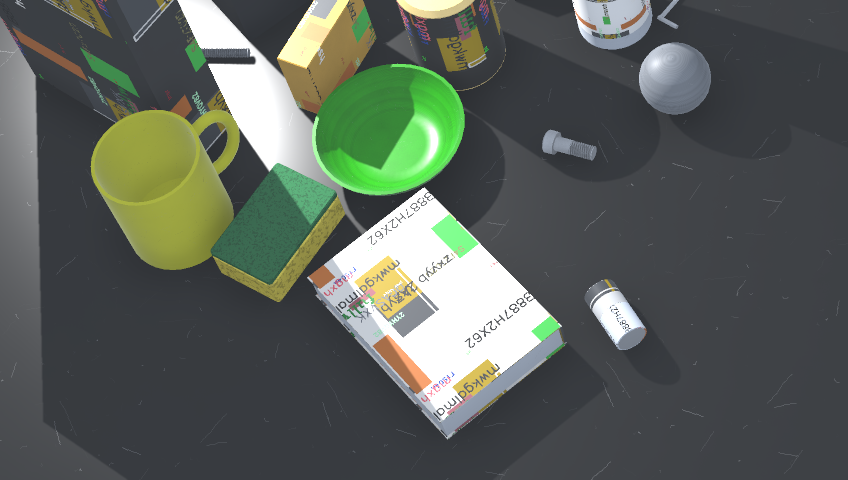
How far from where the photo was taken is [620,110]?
6.142 feet

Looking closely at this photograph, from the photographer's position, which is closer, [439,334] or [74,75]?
[439,334]

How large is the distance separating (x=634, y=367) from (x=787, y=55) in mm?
301

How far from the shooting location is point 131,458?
1.797 meters

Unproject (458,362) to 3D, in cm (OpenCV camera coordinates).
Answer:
(2.6, 9.2, 175.0)

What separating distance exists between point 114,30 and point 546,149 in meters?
0.354

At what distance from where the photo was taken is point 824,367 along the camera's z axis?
1721mm

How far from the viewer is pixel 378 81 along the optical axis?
1.907m

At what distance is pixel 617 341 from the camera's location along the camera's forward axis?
5.722 feet

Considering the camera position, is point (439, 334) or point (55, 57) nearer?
point (439, 334)

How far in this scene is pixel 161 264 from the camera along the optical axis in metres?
1.873

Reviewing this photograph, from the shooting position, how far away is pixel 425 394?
1.741 meters

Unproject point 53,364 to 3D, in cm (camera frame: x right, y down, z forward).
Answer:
(-29.5, 9.9, 185.4)

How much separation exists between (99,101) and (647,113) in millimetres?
457

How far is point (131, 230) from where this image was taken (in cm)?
183.7

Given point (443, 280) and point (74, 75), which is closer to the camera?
point (443, 280)

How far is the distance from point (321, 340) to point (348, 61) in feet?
0.823

